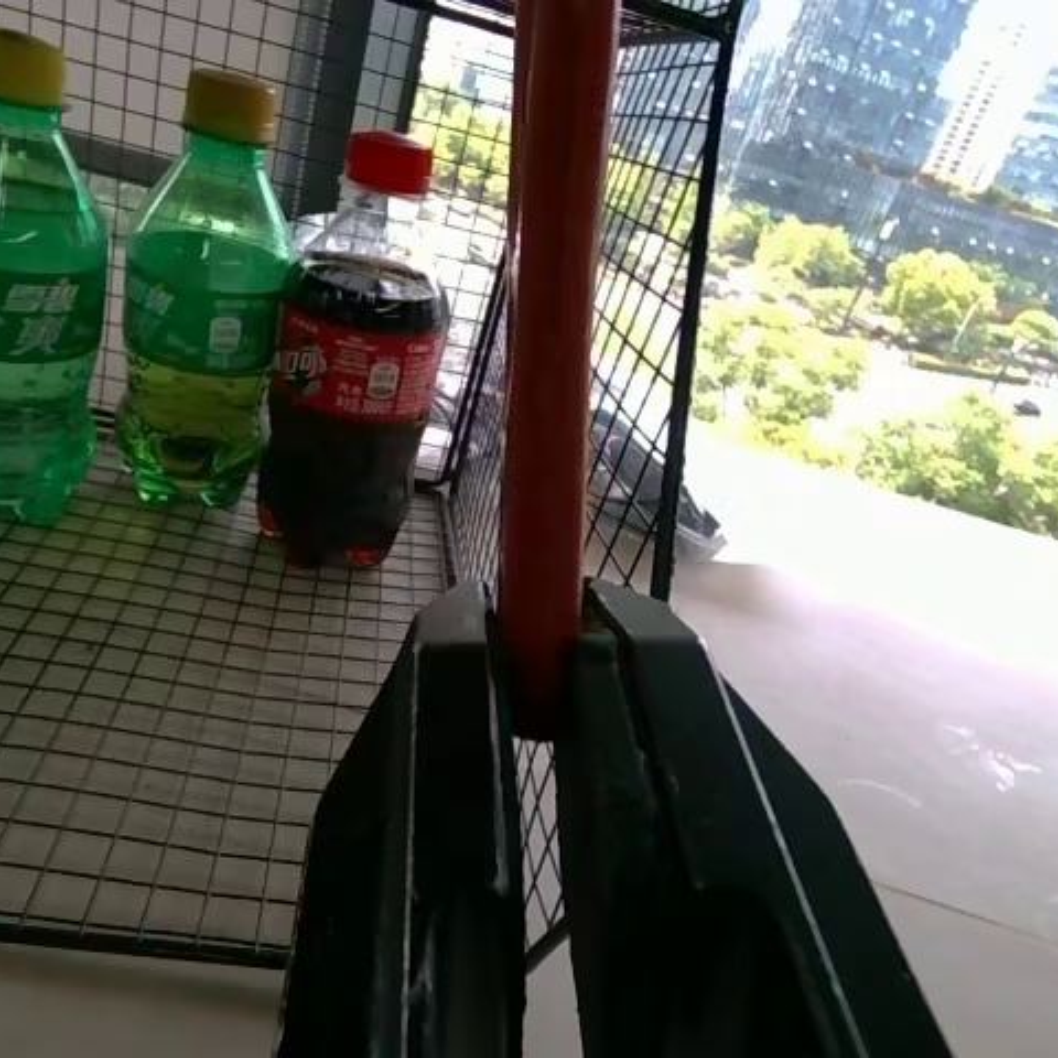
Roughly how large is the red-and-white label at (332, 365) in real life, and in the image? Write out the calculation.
True span: about 5.7 cm
Edge pixels: (278, 357), (432, 382)
Apparent span = sqrt((432 - 278)^2 + (382 - 357)^2) = 156 px
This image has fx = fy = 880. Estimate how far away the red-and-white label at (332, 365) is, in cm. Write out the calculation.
Distance from the camera = focal length * true span / apparent span = 880 * 5.7 / 156 = 32.2 cm
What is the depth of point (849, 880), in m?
0.061
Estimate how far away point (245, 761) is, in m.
0.250
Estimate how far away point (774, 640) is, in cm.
41.8
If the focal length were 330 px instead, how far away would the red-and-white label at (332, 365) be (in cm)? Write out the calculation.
Distance from the camera = focal length * true span / apparent span = 330 * 5.7 / 156 = 12.1 cm
